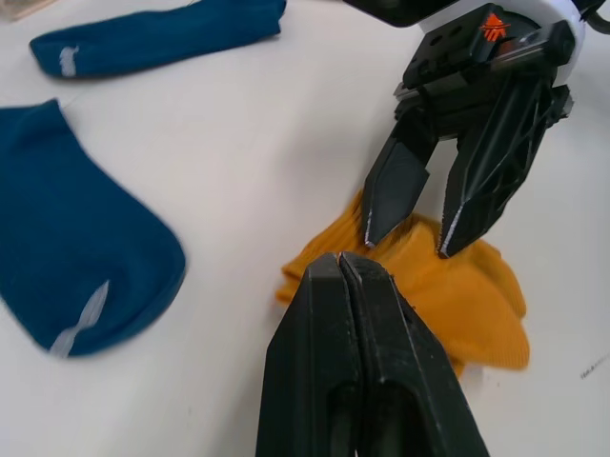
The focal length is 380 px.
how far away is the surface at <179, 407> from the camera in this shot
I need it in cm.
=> 15.1 centimetres.
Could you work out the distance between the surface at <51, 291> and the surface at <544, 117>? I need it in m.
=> 0.221 metres.
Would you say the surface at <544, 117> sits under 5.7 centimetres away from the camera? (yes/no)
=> No.
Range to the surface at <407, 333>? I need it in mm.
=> 64 millimetres.
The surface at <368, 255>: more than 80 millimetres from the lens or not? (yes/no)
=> Yes.
